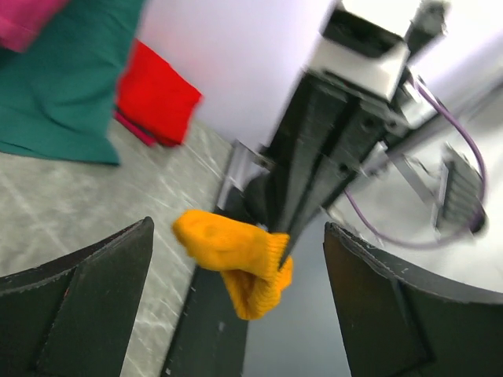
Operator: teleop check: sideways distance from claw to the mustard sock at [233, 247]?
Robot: 3mm to the left.
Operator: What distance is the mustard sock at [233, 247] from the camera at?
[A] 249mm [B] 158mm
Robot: B
